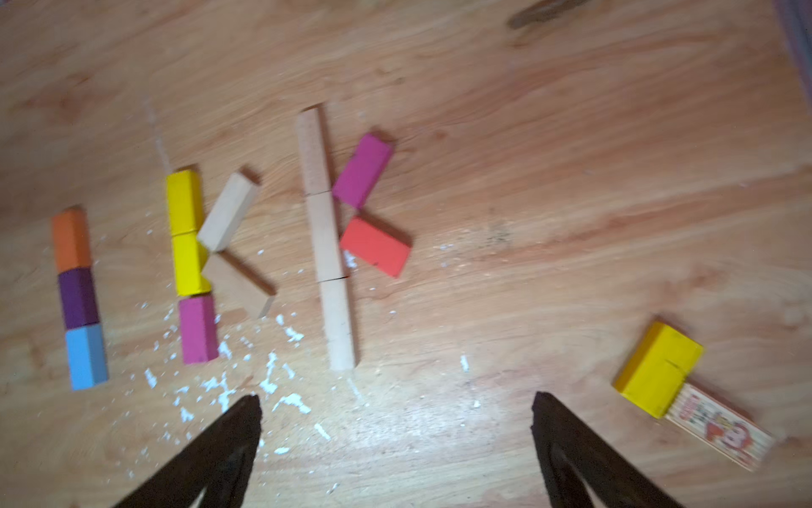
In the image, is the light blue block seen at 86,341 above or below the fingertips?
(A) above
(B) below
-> (A) above
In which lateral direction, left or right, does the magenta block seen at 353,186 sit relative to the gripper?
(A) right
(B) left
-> (B) left
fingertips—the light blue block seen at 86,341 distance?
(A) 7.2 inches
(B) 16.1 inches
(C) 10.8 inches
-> (B) 16.1 inches
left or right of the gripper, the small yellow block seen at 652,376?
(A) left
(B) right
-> (B) right
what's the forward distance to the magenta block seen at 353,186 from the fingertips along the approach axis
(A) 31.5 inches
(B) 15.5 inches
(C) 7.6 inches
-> (C) 7.6 inches
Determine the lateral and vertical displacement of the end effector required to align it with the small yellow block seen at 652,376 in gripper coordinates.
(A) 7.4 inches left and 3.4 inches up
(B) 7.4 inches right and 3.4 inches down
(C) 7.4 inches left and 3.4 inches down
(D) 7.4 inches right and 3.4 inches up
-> (B) 7.4 inches right and 3.4 inches down
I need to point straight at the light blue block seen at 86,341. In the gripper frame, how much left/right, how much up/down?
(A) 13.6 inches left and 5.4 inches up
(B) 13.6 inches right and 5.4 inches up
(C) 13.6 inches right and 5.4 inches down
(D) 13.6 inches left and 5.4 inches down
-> (D) 13.6 inches left and 5.4 inches down
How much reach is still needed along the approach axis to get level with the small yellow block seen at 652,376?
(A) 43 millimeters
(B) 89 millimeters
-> (B) 89 millimeters
